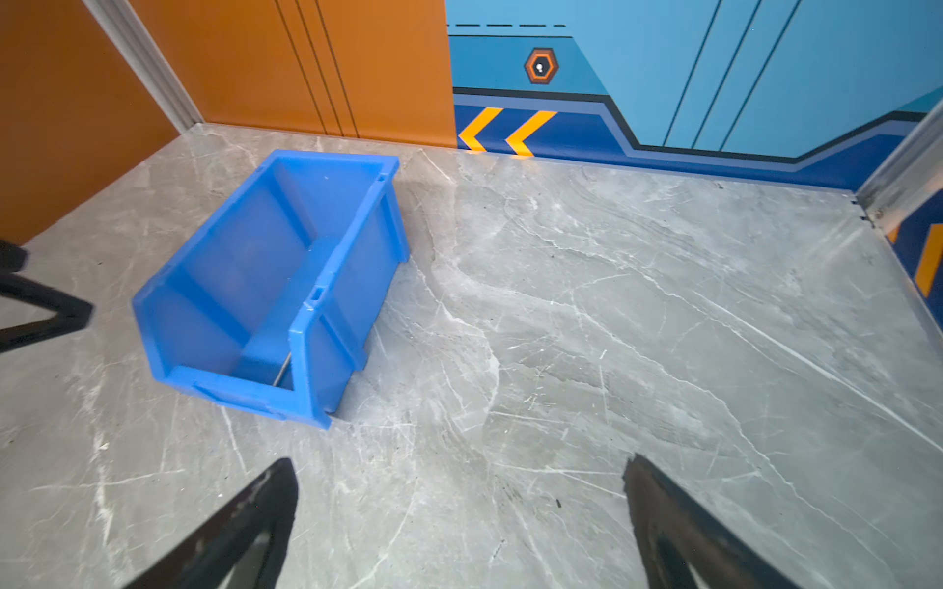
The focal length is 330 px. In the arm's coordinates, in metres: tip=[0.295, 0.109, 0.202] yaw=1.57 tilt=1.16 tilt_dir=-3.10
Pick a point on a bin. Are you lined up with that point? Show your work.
Bin: at (257, 311)
Spot straight below the gripper: (481, 533)
Offset right in the image ≈ -0.241 m
Offset up in the image ≈ 0.192 m
Image right, in the arm's axes = (cos(yaw), sin(yaw)) = (cos(1.57), sin(1.57)) = (0.001, 1.000)
Image up, in the arm's axes = (-sin(yaw), cos(yaw)) = (-1.000, 0.001)
Move = offset right × image right + offset up × image up = -0.241 × (0.001, 1.000) + 0.192 × (-1.000, 0.001) = (-0.192, -0.241) m
New position = tip + move = (0.295, 0.109) + (-0.192, -0.241) = (0.103, -0.132) m
Distance to move = √((-0.192)² + (-0.241)²) = 0.308 m
Lined up (within 0.02 m)? 0.308 ≥ 0.02, so no
